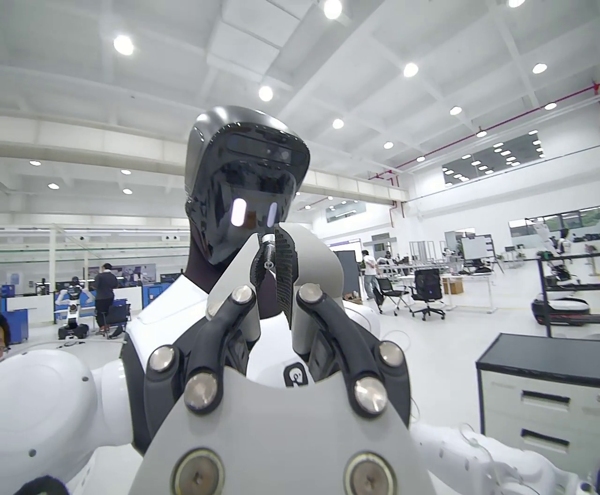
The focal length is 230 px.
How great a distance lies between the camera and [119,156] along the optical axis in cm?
392.9

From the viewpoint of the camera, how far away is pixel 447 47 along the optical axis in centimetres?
321.4

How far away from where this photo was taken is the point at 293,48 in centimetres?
335.1

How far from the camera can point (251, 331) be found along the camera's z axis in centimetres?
9.0

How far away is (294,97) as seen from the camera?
394.5 centimetres

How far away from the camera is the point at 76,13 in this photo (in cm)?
243.1

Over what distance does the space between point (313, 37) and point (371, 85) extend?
1.33 meters

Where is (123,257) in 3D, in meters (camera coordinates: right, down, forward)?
(-4.358, 0.490, 5.866)

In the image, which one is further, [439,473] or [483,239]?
[483,239]

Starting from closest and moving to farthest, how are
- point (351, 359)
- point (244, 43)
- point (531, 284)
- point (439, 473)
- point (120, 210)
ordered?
point (351, 359)
point (439, 473)
point (244, 43)
point (531, 284)
point (120, 210)

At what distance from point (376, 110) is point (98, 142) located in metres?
5.20

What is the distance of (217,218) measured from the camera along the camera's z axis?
311 mm

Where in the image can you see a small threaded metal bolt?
[268,255]

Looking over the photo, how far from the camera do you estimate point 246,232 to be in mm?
324

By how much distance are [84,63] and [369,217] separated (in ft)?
22.51

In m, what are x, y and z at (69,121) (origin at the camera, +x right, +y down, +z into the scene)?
(-3.777, -2.031, 3.648)

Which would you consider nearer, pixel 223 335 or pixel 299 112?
pixel 223 335

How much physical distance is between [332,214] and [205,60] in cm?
450.6
